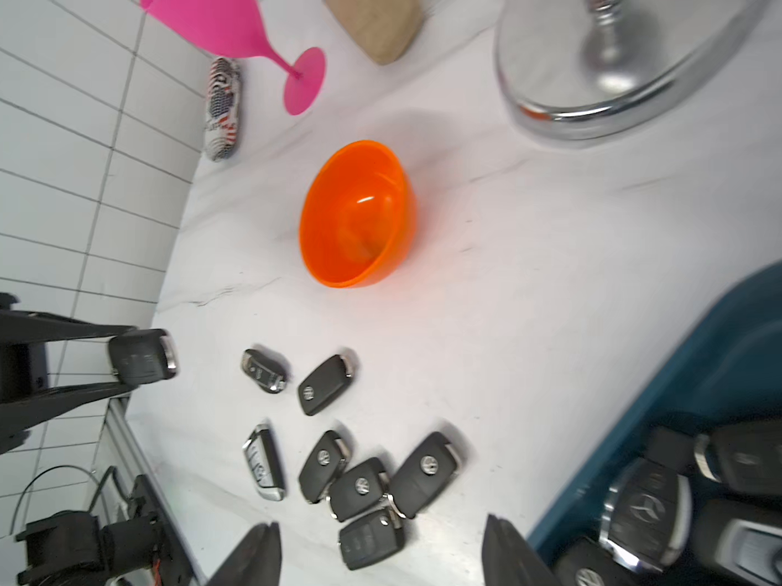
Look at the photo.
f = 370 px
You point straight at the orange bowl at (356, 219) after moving 2.2 centimeters left and 2.1 centimeters up.
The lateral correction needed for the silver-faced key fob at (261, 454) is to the left.
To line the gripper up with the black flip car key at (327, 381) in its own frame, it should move 4.9 centimeters left and 10.7 centimeters down.
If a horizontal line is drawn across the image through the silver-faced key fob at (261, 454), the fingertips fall below it.
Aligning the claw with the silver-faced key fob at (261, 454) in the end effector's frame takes 12.7 centimeters left and 20.1 centimeters down.
